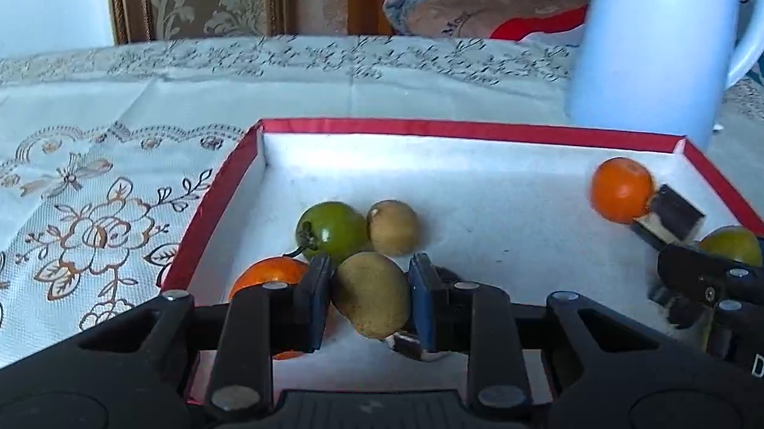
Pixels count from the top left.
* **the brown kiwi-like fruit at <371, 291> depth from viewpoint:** 13.5 cm
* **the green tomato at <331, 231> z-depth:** 21.1 cm
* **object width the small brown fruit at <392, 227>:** 2.7 cm
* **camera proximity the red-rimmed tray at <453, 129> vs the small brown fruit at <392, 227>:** the small brown fruit
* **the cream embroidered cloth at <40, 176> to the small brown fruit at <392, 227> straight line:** 27.3 cm
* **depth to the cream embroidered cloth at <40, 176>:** 28.4 cm
